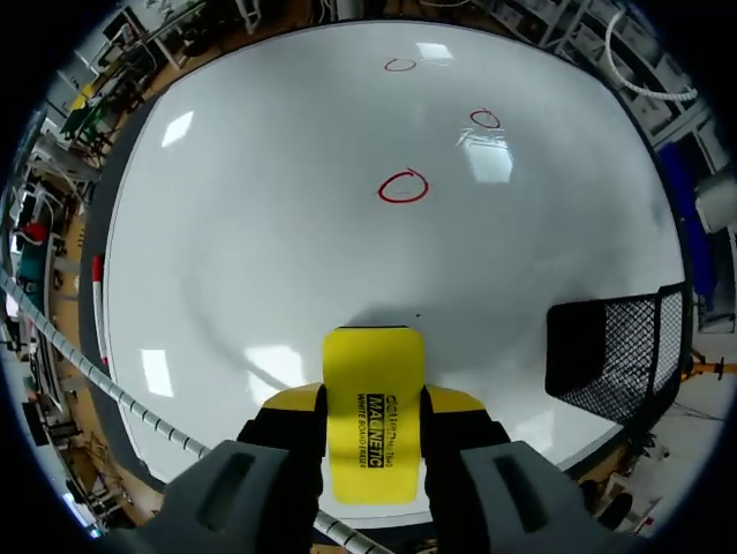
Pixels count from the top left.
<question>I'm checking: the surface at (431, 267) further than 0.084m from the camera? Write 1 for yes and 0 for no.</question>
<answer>1</answer>
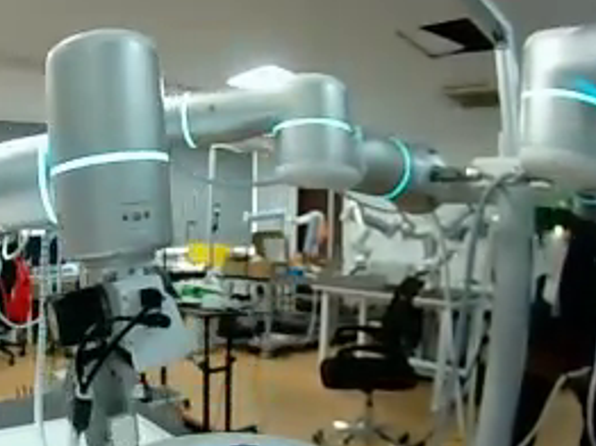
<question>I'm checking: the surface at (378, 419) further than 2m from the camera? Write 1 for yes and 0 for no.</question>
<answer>1</answer>
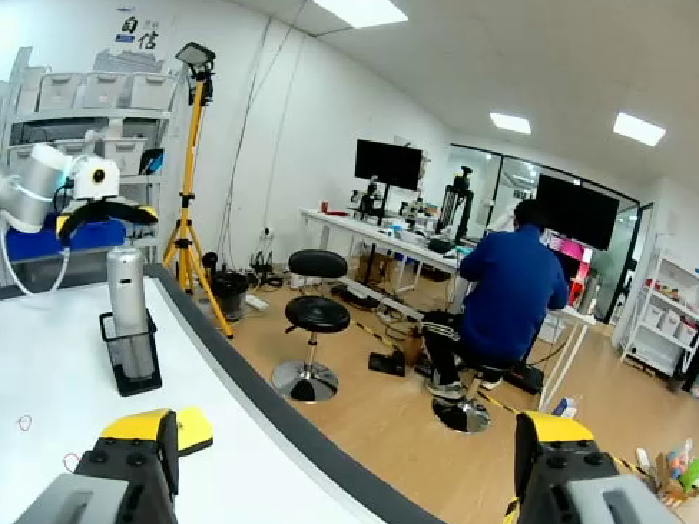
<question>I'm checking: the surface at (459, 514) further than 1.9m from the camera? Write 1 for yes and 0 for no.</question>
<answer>0</answer>
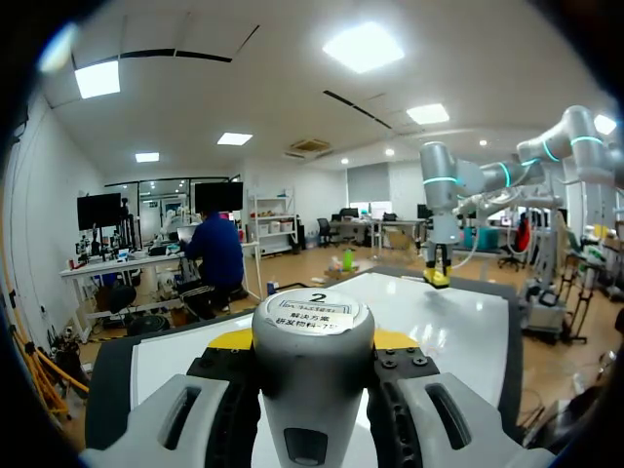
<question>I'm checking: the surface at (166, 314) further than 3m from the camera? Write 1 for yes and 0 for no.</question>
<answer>0</answer>
